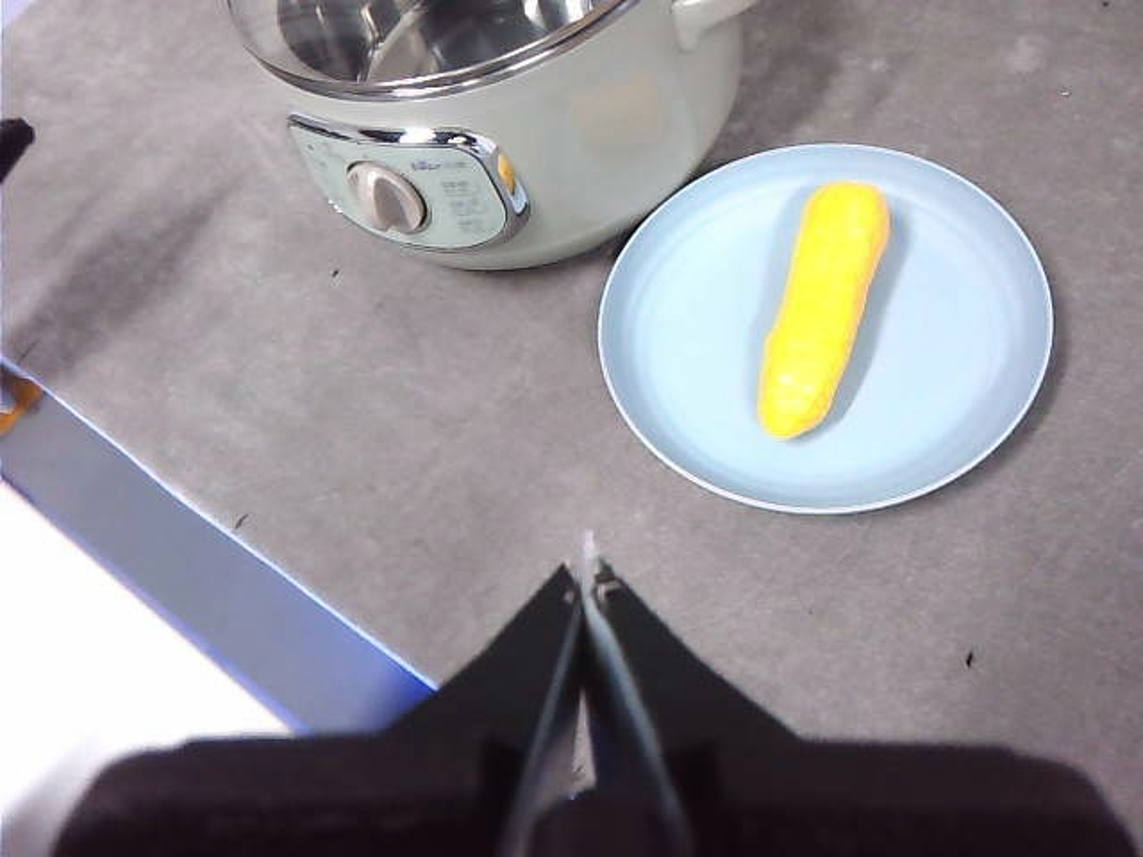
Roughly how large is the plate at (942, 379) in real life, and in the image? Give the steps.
True size ~ 19.8 cm
Edges: (599, 328), (1051, 328)
Apparent size = 1051 - 599 = 452 px
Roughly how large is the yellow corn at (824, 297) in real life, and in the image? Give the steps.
True size ~ 12.5 cm
Edges: (785, 436), (857, 184)
Apparent size = sqrt((857 - 785)**2 + (436 - 184)**2) = 262 px
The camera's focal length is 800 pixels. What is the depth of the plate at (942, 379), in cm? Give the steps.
Depth = focal length * true size / apparent size = 800 * 19.8 / 452 = 35.0 cm
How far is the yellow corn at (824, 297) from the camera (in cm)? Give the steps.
Depth = focal length * true size / apparent size = 800 * 12.5 / 262 = 38.2 cm
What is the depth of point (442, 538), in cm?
38.7
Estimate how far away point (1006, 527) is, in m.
0.332
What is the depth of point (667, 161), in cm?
39.8
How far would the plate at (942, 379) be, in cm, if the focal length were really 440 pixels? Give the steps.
Depth = focal length * true size / apparent size = 440 * 19.8 / 452 = 19.3 cm
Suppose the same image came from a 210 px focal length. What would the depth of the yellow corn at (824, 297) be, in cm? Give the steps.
Depth = focal length * true size / apparent size = 210 * 12.5 / 262 = 10.0 cm
